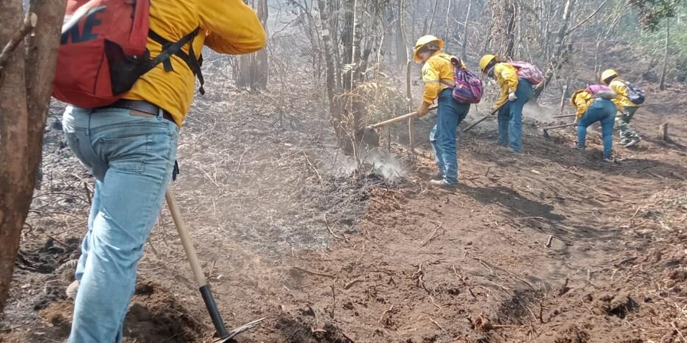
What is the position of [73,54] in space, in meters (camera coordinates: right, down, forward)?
(-0.96, -0.42, 2.01)

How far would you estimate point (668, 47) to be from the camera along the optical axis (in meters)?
20.3

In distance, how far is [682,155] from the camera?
10723 millimetres

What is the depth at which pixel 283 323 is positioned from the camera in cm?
314

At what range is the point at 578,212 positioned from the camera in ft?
22.5

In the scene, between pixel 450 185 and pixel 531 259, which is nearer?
pixel 531 259

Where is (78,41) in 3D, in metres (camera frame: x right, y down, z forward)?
(-0.94, -0.46, 2.00)

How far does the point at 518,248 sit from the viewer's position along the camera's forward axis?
541cm

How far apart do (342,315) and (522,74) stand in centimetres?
689

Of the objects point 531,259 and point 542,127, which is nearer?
point 531,259

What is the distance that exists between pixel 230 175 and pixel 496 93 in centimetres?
835

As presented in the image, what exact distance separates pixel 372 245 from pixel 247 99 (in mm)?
5731

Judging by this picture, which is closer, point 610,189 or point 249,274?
point 249,274

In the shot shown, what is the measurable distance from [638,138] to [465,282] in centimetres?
873

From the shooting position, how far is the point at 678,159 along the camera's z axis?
10206 mm

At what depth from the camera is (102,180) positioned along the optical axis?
2.51 meters

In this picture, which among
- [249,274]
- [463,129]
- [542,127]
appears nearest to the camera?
[249,274]

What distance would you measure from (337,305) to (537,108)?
426 inches

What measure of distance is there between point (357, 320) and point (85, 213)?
243cm

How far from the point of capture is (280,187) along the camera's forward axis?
6.34 metres

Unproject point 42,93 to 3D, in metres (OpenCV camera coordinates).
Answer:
(-1.02, -0.26, 1.91)

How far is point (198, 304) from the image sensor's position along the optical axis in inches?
124

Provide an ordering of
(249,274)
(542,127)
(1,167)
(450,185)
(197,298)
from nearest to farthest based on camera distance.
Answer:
(1,167)
(197,298)
(249,274)
(450,185)
(542,127)
